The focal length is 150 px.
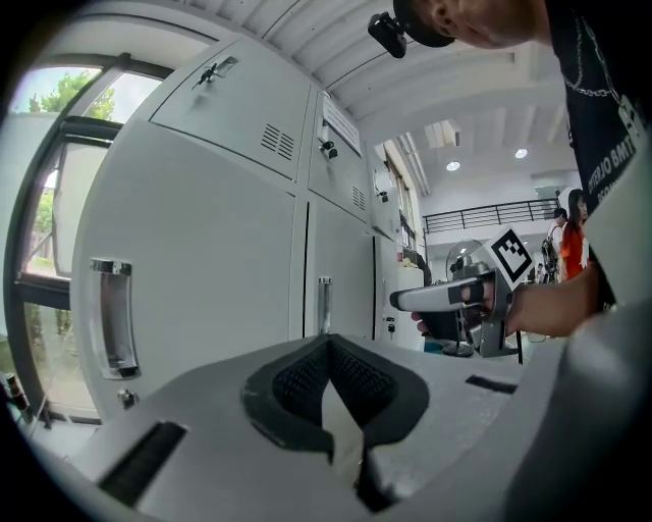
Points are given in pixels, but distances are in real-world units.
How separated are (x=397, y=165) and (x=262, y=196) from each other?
5.555 metres

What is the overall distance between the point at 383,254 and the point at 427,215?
6.568 metres

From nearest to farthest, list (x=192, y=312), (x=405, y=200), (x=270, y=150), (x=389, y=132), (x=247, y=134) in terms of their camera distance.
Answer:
(x=192, y=312), (x=247, y=134), (x=270, y=150), (x=389, y=132), (x=405, y=200)

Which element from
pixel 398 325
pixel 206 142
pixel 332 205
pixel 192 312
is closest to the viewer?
pixel 192 312

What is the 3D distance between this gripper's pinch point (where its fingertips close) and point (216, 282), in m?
0.143

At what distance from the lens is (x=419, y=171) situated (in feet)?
15.188

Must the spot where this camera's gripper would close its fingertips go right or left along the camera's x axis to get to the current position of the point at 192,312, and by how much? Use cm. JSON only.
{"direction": "left", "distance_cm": 14.9}

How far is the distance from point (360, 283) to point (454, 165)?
683.2 cm

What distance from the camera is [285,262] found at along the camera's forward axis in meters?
0.241

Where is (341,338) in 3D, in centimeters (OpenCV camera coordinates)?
(1.1, 5.7, 10.2)

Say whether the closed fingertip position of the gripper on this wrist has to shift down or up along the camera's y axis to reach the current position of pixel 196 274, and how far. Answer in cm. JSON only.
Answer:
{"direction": "up", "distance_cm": 3.7}

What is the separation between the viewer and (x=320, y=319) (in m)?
0.284

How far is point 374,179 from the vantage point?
1.827ft

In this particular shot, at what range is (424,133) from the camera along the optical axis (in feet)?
10.969

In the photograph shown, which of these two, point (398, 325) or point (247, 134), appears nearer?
point (247, 134)

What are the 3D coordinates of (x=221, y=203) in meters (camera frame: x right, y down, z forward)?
(-0.128, -0.069, 0.160)

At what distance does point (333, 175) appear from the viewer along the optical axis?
1.205ft

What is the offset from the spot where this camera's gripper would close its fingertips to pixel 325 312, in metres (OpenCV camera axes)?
(-0.011, 0.051, 0.184)

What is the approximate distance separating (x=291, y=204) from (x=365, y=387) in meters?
0.268

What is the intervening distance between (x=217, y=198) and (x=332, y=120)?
1.526 ft

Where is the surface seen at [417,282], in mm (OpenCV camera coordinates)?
(514, 132, 797)

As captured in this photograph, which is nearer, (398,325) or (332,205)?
(332,205)

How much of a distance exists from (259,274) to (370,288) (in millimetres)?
352

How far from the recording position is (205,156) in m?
0.138

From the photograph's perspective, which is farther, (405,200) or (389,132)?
(405,200)

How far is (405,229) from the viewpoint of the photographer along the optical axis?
4.039m

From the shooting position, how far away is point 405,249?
2.145m
